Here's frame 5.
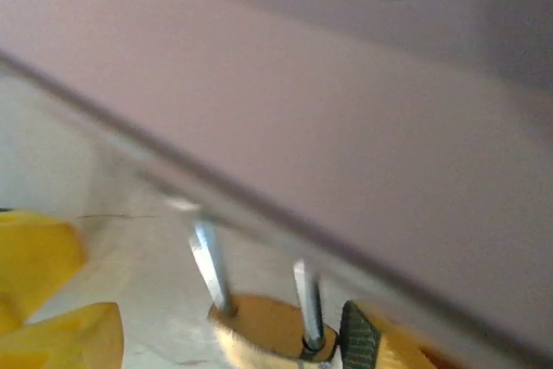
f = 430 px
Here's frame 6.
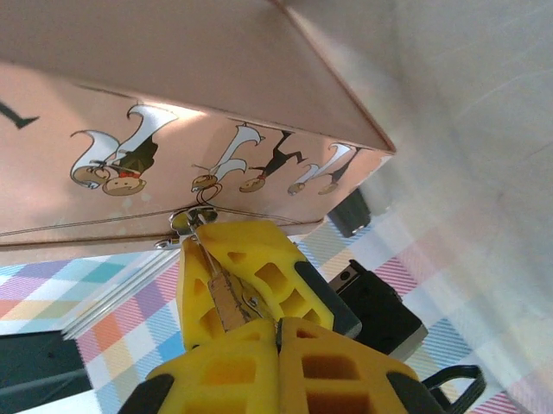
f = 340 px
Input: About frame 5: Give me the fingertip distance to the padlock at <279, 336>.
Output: approx. 1.8 centimeters
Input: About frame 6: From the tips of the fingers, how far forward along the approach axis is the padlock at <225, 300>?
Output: approx. 1.4 centimeters
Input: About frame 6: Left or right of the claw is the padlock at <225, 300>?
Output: left
